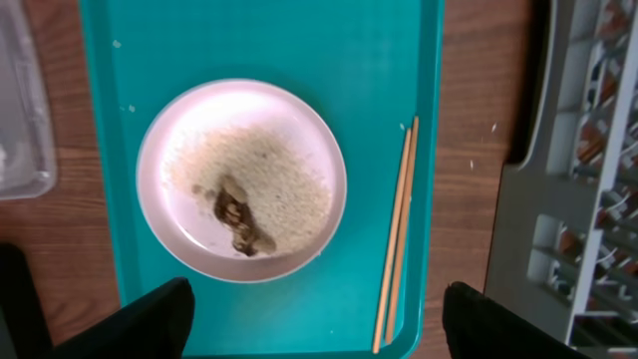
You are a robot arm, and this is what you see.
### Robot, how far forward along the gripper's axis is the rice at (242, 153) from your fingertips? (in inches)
Approx. 8.0 inches.

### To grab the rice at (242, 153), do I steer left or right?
Left.

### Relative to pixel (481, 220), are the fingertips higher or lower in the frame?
Lower.

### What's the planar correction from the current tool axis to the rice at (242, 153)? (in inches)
Left by 2.7 inches / down by 1.4 inches.

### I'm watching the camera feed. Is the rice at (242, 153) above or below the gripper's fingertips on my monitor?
Above.

